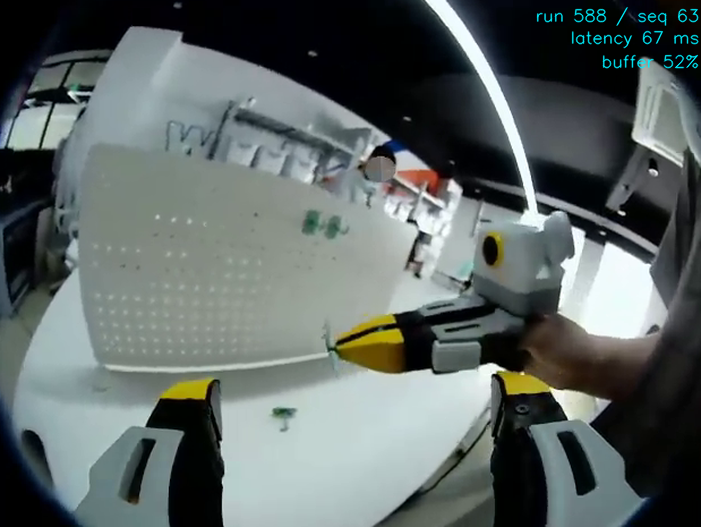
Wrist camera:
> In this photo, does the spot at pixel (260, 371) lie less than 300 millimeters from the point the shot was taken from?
No.
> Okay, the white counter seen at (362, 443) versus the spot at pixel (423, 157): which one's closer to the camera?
white counter seen at (362, 443)
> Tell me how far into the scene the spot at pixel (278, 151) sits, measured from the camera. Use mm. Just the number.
2063
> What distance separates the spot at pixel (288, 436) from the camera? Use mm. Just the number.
309
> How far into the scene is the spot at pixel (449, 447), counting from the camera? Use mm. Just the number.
348
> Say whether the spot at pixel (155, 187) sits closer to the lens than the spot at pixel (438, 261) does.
Yes.
